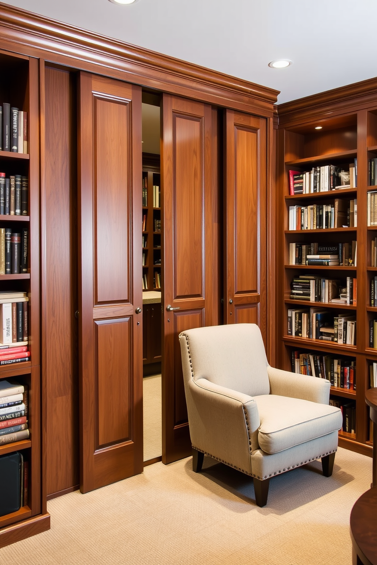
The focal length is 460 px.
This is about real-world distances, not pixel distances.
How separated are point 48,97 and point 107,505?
2312 millimetres

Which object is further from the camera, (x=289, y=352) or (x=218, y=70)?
(x=289, y=352)

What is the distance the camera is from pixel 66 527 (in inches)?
92.2

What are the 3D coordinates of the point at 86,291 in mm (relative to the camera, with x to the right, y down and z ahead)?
(-596, 50, 2648)

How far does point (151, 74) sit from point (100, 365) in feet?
5.99

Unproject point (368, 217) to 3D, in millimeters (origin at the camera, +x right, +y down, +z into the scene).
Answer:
(1297, -466, 3273)

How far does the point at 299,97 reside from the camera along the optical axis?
359 centimetres

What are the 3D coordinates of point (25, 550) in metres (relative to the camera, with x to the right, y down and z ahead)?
(-0.77, 1.28, 2.16)

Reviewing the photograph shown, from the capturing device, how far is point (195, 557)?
2090mm

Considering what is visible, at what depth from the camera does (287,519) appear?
2.40m

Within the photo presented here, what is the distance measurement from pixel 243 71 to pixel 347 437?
2.75 m

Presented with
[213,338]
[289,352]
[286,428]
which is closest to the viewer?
[286,428]

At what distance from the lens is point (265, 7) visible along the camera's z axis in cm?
224

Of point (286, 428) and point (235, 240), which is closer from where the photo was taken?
point (286, 428)

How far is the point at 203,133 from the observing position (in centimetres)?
322

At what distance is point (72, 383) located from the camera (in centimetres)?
268

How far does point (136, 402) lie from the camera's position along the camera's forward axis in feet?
9.57

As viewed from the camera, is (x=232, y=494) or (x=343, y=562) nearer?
(x=343, y=562)

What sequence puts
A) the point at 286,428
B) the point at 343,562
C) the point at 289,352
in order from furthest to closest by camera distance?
1. the point at 289,352
2. the point at 286,428
3. the point at 343,562

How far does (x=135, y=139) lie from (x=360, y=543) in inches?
94.6

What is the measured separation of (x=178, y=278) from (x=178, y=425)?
102 cm

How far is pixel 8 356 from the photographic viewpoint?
89.5 inches

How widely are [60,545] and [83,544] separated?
111 mm
